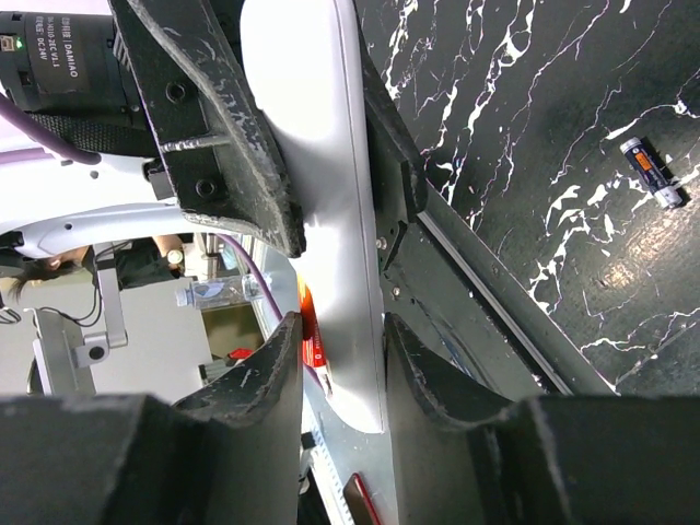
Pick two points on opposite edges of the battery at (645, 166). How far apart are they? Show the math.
Actual span: about 4.3 cm
Edges: (627, 141), (674, 207)
Span in pixels = sqrt((674 - 627)^2 + (207 - 141)^2) = 81 px
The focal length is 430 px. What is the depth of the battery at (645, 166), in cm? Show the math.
Distance = focal length * actual span / span in pixels = 430 * 4.3 / 81 = 22.8 cm
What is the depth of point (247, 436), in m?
0.054
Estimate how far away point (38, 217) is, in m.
0.297
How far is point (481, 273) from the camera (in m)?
0.360
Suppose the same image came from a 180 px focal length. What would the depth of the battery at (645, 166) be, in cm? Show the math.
Distance = focal length * actual span / span in pixels = 180 * 4.3 / 81 = 9.6 cm
